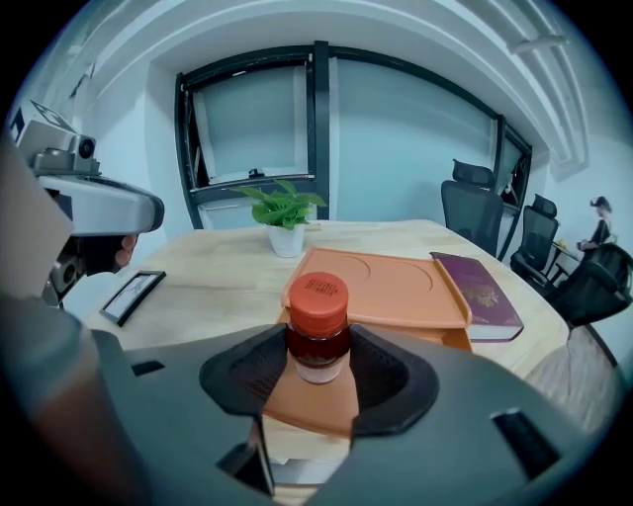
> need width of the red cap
Approximately 3.2 cm.
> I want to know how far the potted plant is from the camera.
Approximately 31.4 cm.
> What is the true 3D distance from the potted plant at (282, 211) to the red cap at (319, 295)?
Approximately 26.6 cm.
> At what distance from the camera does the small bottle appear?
Approximately 8.5 cm.
